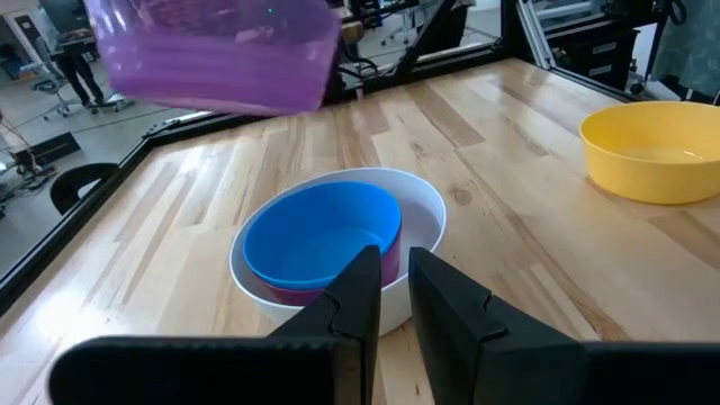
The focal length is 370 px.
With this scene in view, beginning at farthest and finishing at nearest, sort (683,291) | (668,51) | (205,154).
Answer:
(668,51) > (205,154) > (683,291)

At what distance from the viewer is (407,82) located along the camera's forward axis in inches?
30.12

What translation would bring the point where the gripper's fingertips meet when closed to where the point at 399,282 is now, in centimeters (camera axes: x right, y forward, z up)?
(1.2, 11.2, -2.8)

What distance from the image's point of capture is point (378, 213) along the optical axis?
0.31 metres

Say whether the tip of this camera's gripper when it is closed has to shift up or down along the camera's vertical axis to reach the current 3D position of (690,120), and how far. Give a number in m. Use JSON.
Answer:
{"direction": "up", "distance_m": 0.107}

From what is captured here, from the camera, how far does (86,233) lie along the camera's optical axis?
0.48 m

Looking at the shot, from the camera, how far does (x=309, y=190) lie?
0.33m

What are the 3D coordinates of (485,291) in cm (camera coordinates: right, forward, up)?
(2.6, 7.6, -1.8)

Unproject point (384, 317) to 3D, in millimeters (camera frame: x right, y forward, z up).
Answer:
(13, 233, -72)

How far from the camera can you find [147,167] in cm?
65.2

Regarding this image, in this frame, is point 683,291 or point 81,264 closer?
point 683,291

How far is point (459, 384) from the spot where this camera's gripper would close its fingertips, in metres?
0.05

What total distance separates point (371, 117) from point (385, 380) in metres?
0.48

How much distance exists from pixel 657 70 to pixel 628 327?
2639mm

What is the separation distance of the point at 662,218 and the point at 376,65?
0.62 metres

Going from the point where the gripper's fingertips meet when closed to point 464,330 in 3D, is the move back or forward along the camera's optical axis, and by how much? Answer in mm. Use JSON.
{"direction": "back", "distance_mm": 46}

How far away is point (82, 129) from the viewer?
3.38 m

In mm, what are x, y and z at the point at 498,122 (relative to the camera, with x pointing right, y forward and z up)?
(196, 525, 121)

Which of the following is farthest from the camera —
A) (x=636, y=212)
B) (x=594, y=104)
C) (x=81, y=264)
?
(x=594, y=104)

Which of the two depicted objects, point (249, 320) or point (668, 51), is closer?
point (249, 320)

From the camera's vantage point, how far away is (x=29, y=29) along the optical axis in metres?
3.35

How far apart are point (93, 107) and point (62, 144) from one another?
0.88 meters

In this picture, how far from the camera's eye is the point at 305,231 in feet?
1.10

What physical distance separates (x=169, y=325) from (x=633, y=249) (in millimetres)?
389

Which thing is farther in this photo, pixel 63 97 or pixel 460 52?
pixel 63 97

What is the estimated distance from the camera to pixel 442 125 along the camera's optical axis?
1.812 ft

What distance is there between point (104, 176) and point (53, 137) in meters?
3.36
